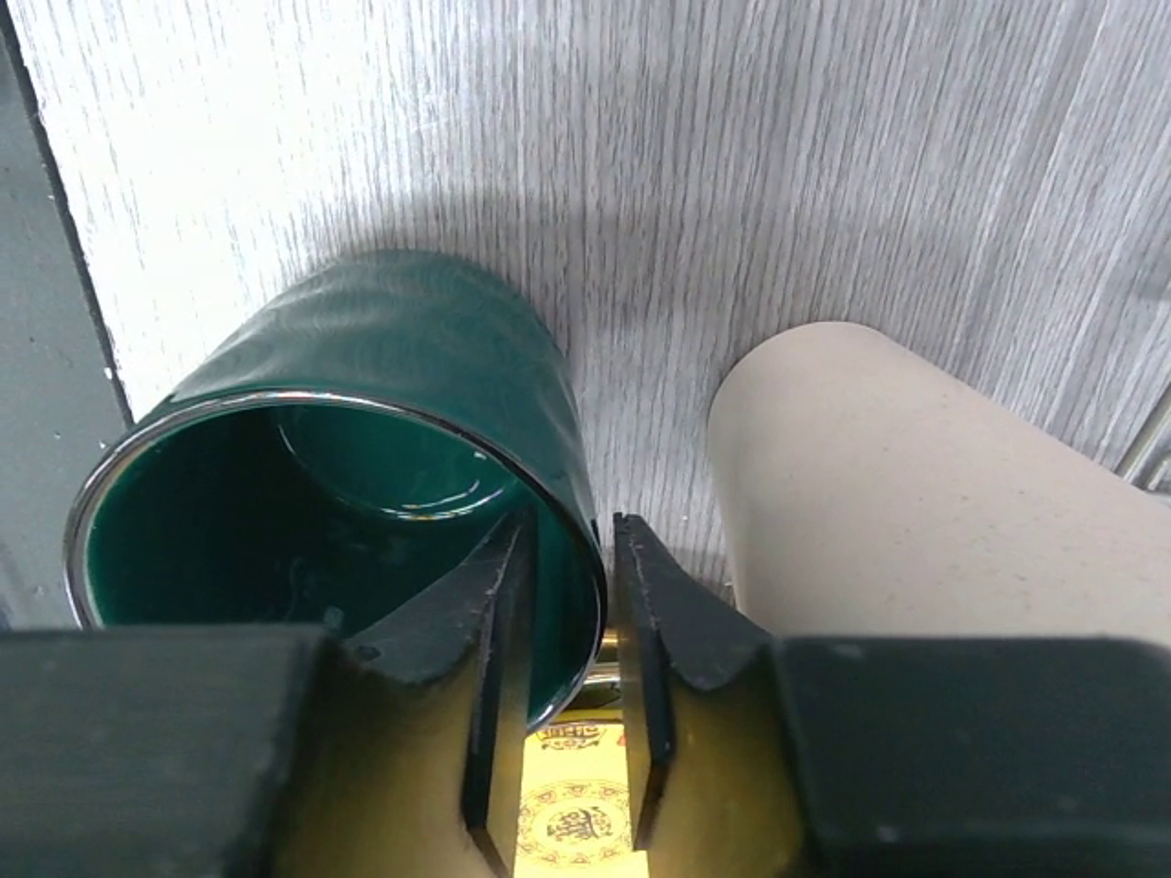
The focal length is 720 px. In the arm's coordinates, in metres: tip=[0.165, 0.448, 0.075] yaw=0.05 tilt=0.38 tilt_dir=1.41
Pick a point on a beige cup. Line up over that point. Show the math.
Beige cup: at (891, 503)
Where the gripper would land: (574, 524)
Gap right in the image: about 0.047 m
Gap up in the image: about 0.026 m
Image right, in the arm's axes = (cos(yaw), sin(yaw)) = (cos(0.05), sin(0.05)) = (0.999, 0.050)
Image up, in the arm's axes = (-sin(yaw), cos(yaw)) = (-0.050, 0.999)
Move = gap right * image right + gap up * image up = 0.047 * (0.999, 0.050) + 0.026 * (-0.050, 0.999) = (0.046, 0.028) m
Target = tip + move = (0.165, 0.448) + (0.046, 0.028) = (0.211, 0.476) m
Length of the move = sqrt(0.046^2 + 0.028^2) = 0.054 m
Lined up before the move (within 0.02 m)? 0.054 >= 0.02, so no
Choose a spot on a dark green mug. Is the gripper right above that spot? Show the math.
Dark green mug: at (388, 410)
Where the gripper would land: (574, 524)
Gap right in the image: about -0.028 m
Gap up in the image: about 0.041 m
Image right, in the arm's axes = (cos(yaw), sin(yaw)) = (cos(0.05), sin(0.05)) = (0.999, 0.050)
Image up, in the arm's axes = (-sin(yaw), cos(yaw)) = (-0.050, 0.999)
Move = gap right * image right + gap up * image up = -0.028 * (0.999, 0.050) + 0.041 * (-0.050, 0.999) = (-0.030, 0.040) m
Target = tip + move = (0.165, 0.448) + (-0.030, 0.040) = (0.135, 0.488) m
Length of the move = sqrt((-0.030)^2 + 0.040^2) = 0.050 m
Lined up (within 0.02 m)? 0.050 >= 0.02, so no
